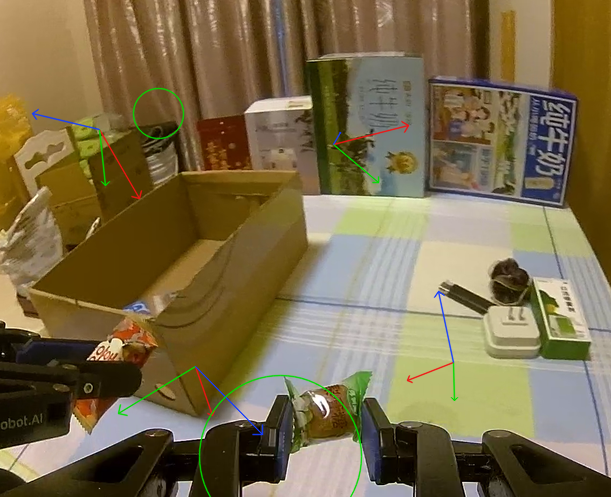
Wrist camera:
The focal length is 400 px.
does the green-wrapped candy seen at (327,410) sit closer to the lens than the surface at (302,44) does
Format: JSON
{"value": true}
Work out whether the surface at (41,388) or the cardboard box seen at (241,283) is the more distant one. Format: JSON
{"value": "cardboard box seen at (241,283)"}
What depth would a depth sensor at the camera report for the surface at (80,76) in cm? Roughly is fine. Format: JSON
{"value_cm": 181}
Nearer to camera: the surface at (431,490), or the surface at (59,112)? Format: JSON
{"value": "surface at (431,490)"}
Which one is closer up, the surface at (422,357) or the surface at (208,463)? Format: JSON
{"value": "surface at (208,463)"}
